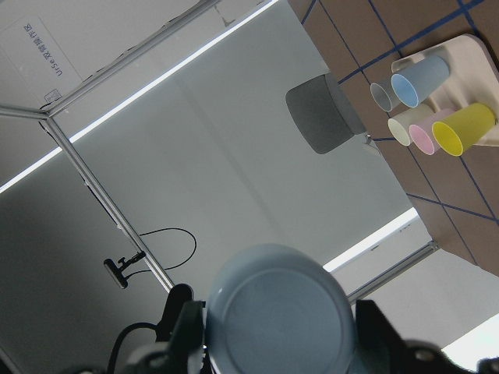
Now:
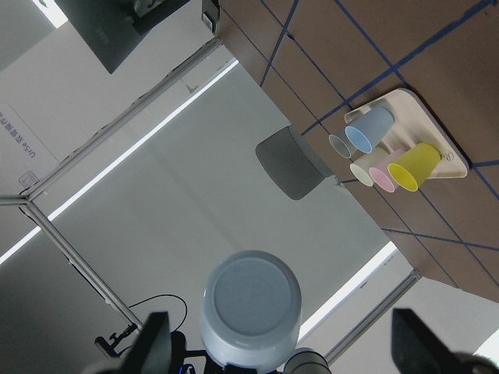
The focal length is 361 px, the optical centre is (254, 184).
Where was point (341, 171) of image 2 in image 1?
[376, 126]
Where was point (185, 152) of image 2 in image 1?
[213, 89]
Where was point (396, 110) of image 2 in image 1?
[454, 61]
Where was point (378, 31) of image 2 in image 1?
out of view
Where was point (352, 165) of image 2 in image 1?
[390, 120]
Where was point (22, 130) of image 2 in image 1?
[50, 46]
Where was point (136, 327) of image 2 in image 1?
[145, 255]
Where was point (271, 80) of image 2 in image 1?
[315, 17]
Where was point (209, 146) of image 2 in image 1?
[238, 86]
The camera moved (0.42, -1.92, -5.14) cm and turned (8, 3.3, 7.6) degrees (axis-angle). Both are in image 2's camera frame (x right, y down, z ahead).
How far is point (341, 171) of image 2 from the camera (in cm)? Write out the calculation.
Match in image 1: (376, 126)
Lens distortion: small
Corrected for the turn = (376, 126) rotated by (-8, -3.3, -7.6) degrees = (347, 164)
Parallax in y = 164 - 171 = -7 px, too small to triangulate
Depth ≈ 131.1 cm
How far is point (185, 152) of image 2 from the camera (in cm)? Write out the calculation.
Match in image 1: (213, 89)
Lens distortion: small
Corrected for the turn = (213, 89) rotated by (-8, -3.3, -7.6) degrees = (184, 148)
Parallax in y = 148 - 152 = -4 px, too small to triangulate
Depth ≈ 225.6 cm
